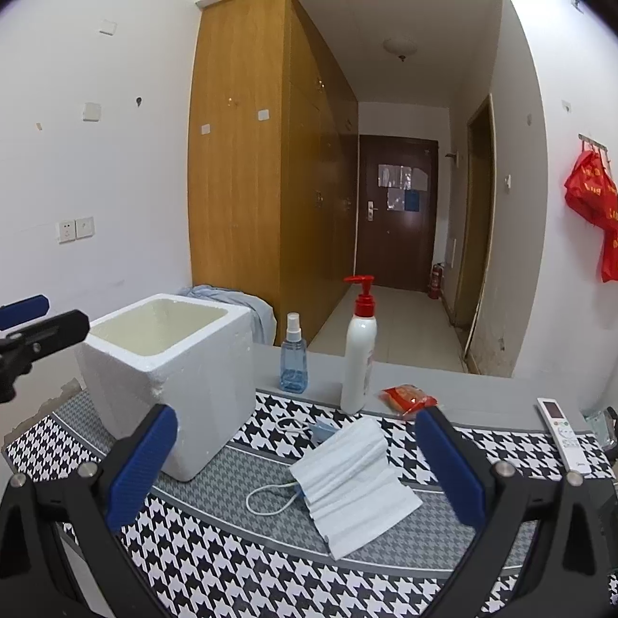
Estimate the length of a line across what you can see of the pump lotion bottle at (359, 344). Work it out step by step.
Actual size ≈ 3.9 cm
Edge pixels: (345, 344), (374, 345)
Size in the image = √((374 − 345)² + (345 − 344)²) = 29 px
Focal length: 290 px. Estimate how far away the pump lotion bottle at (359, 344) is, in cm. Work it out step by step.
Depth = focal length × actual size ÷ size in the image = 290 × 3.9 ÷ 29 = 39.0 cm
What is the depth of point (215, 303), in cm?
38.2
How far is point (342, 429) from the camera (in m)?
0.325
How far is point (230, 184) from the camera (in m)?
1.398
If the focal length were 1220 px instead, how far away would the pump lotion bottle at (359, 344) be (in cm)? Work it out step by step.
Depth = focal length × actual size ÷ size in the image = 1220 × 3.9 ÷ 29 = 164.1 cm
